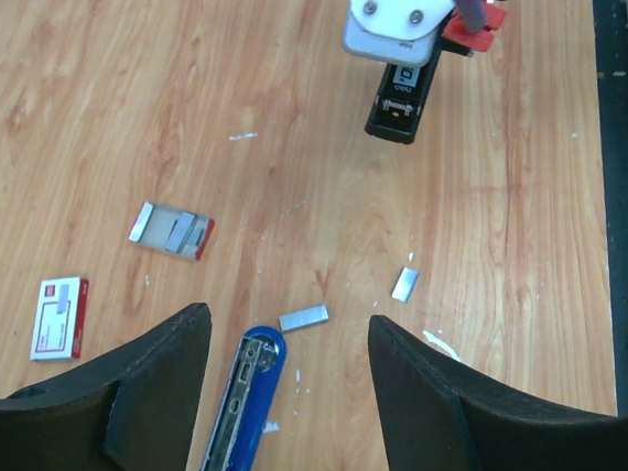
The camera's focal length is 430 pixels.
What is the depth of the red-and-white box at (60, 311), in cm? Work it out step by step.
Physical size ~ 6.8 cm
Opposite edges: (54, 359), (65, 279)
Size in the image = sqrt((65 - 54)**2 + (359 - 279)**2) = 81 px
Depth = focal length * physical size / size in the image = 430 * 6.8 / 81 = 36.1 cm
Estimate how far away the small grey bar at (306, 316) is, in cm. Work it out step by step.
Physical size ~ 3.8 cm
Opposite edges: (280, 324), (328, 311)
Size in the image = sqrt((328 - 280)**2 + (324 - 311)**2) = 50 px
Depth = focal length * physical size / size in the image = 430 * 3.8 / 50 = 32.7 cm
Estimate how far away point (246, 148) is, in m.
0.393
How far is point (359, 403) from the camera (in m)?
0.307
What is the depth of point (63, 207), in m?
0.409
